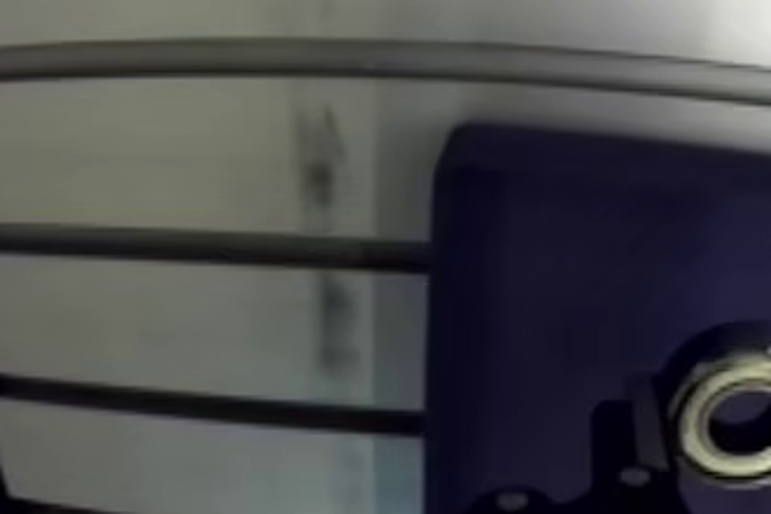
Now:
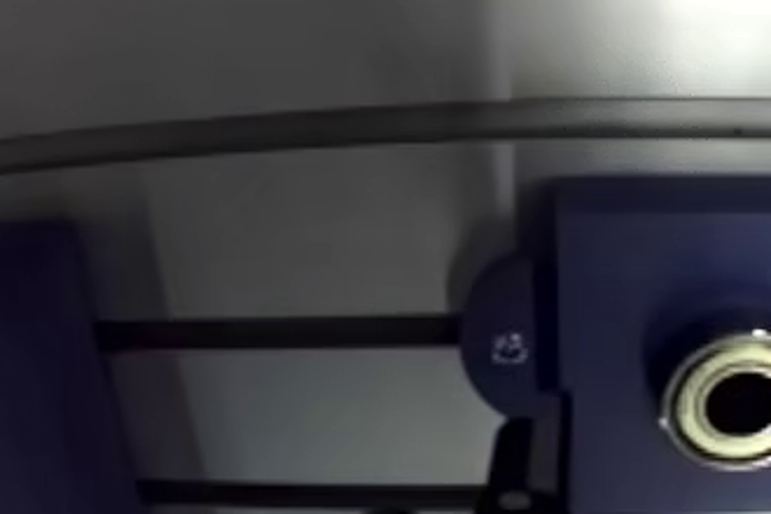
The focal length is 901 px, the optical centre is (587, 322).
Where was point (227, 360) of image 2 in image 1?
out of view
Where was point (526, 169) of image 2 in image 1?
out of view
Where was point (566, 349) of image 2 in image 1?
out of view
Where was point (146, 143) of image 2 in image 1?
out of view
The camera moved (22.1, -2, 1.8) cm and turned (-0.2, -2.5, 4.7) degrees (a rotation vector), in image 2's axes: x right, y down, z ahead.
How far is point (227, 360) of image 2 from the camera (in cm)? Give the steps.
Match in image 1: out of view, so can't triangulate
Depth ~ 21.2 cm
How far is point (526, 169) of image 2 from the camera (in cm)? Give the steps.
Match in image 1: out of view, so can't triangulate
Depth ~ 19.2 cm
